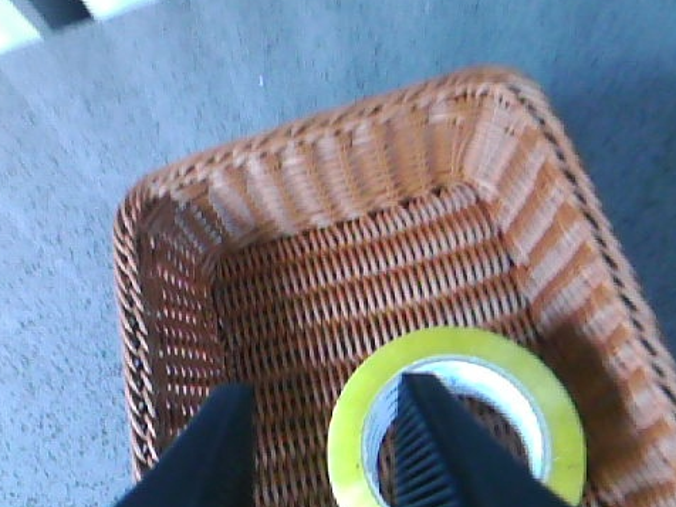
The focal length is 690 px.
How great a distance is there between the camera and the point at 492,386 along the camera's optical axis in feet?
1.079

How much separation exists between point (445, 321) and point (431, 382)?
279 millimetres

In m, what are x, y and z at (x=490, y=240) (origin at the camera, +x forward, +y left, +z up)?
(0.401, -0.088, 0.007)

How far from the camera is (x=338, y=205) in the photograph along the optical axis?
41.8 cm

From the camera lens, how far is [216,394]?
0.106 meters

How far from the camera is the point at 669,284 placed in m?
0.390

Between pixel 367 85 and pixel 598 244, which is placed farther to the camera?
pixel 367 85

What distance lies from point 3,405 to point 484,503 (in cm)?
42.1

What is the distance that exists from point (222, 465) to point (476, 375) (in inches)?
10.13

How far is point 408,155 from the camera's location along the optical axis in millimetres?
403

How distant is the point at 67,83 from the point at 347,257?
0.939 ft

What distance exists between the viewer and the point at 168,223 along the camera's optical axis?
407 mm

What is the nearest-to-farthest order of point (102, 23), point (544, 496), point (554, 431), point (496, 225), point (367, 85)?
point (544, 496), point (554, 431), point (496, 225), point (367, 85), point (102, 23)

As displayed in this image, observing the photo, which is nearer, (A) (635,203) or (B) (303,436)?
(B) (303,436)

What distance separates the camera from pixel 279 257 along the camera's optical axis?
43.1 cm

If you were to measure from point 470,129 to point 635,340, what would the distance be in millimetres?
153

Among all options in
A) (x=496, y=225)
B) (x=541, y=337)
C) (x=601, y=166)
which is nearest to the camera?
(x=541, y=337)

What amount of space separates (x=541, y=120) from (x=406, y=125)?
73 mm

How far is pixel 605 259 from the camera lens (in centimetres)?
31.6

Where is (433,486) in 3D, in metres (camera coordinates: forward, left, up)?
(0.095, -0.013, -0.032)

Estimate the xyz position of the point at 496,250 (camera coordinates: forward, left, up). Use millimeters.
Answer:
(397, -90, 2)

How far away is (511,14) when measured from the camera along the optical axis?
50.3 cm

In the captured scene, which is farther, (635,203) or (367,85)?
(367,85)
